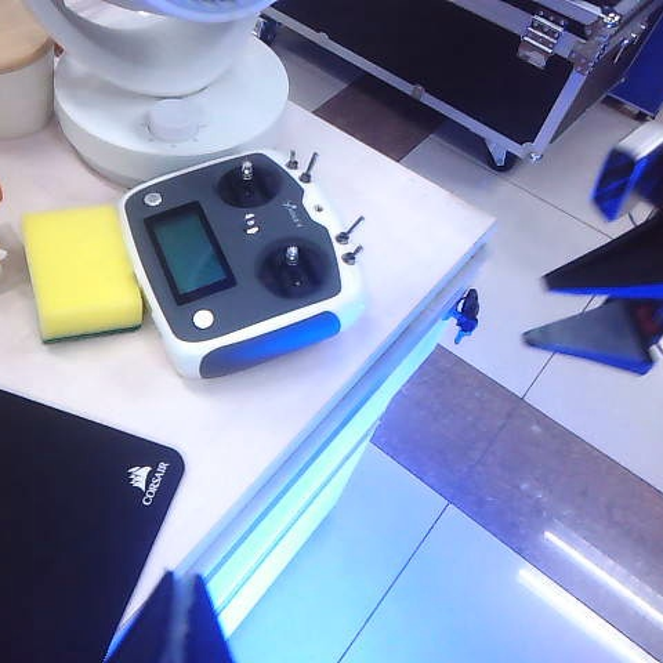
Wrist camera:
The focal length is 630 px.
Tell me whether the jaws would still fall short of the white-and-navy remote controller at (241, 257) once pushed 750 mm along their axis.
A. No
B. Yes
A.
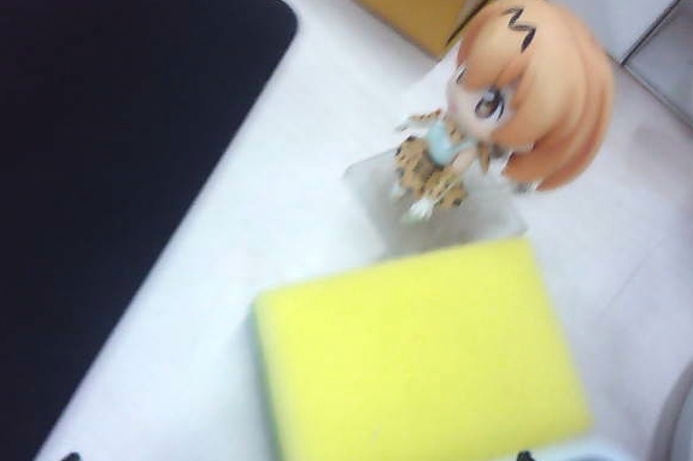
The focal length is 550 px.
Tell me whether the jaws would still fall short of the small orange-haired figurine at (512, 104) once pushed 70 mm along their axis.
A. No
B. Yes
B.
